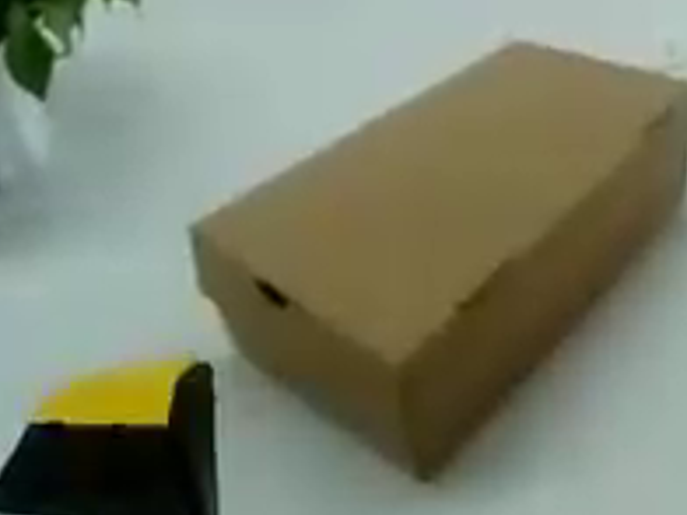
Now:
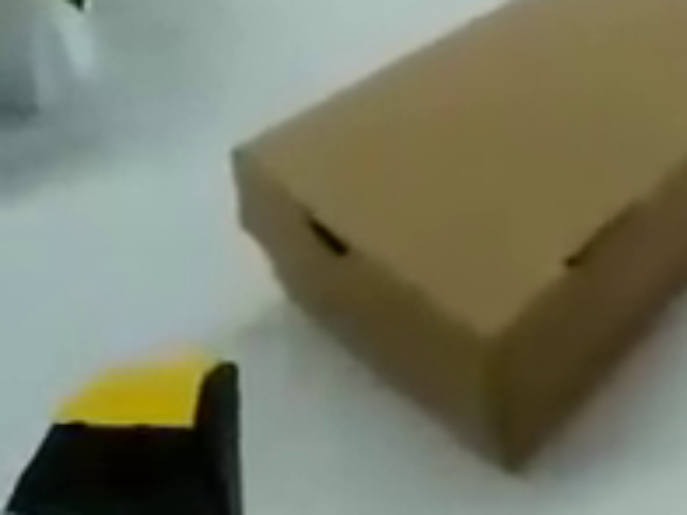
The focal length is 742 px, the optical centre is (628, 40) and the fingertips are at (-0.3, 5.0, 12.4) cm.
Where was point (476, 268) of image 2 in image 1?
[389, 312]
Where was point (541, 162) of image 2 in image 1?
[440, 231]
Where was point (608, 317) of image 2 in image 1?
[504, 353]
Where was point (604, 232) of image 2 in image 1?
[492, 282]
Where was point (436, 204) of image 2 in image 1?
[356, 266]
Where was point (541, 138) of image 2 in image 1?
[440, 211]
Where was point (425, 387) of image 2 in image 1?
[350, 413]
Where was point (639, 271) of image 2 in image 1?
[529, 315]
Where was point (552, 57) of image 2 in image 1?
[449, 145]
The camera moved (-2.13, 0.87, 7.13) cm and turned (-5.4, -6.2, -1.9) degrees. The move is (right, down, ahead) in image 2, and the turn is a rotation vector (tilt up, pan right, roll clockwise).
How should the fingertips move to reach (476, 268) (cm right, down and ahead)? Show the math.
In image 1: (389, 312)
Lens distortion: too large to triangulate
Depth by eye ≈ 23.2 cm
Right of the camera ≈ -5.0 cm
Down from the camera ≈ 7.5 cm
Offset = (right, down, depth) - fingertips = (-5.0, 7.5, 23.2) - (-0.3, 5.0, 12.4) = (-4.7, 2.5, 10.8) cm
Would closing now pinch that exact spot? no
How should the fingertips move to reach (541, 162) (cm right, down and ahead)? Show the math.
In image 1: (440, 231)
Lens distortion: too large to triangulate
Depth by eye ≈ 28.3 cm
Right of the camera = (x - centre x) × depth / focal length = (541 - 628) × 28.3 / 742 = -3.3 cm
Down from the camera = (y - centre y) × depth / focal length = (162 - 40) × 28.3 / 742 = 4.7 cm
Offset = (right, down, depth) - fingertips = (-3.3, 4.7, 28.3) - (-0.3, 5.0, 12.4) = (-3.0, -0.3, 15.9) cm
Would closing now pinch that exact spot? no
